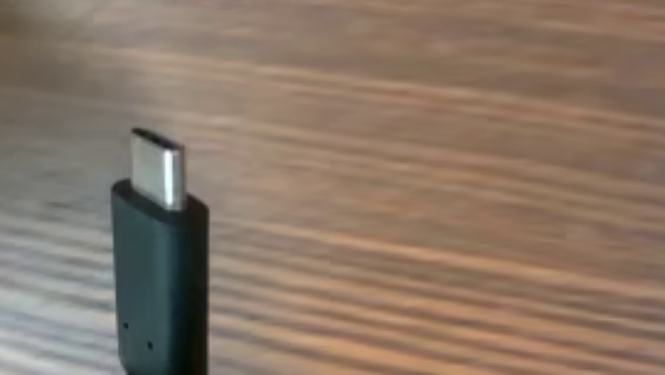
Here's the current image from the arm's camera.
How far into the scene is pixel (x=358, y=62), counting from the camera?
Roughly 16.8 cm.
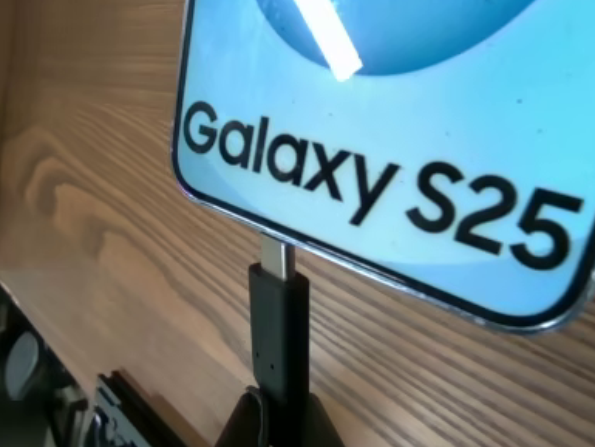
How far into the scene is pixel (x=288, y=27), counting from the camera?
Roughly 7.2 cm.
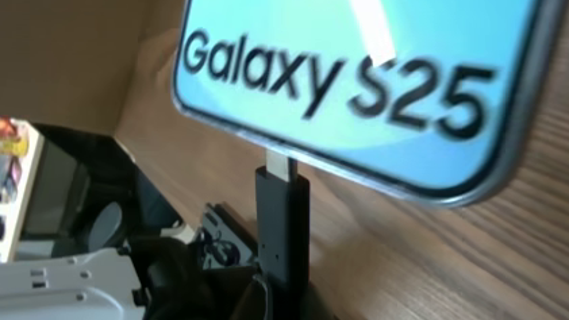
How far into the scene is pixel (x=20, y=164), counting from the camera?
Roughly 183.5 cm.
